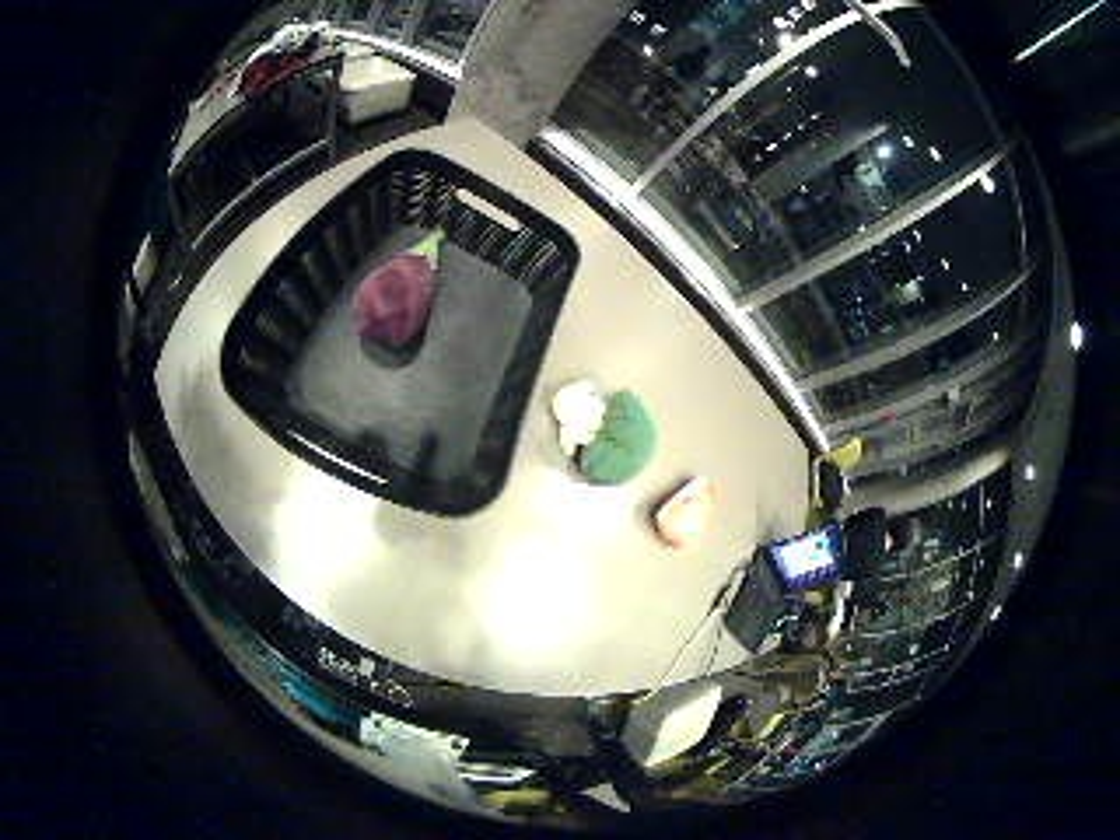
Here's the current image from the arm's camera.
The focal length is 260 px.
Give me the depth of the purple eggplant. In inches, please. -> 9
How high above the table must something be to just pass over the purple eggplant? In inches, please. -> 4
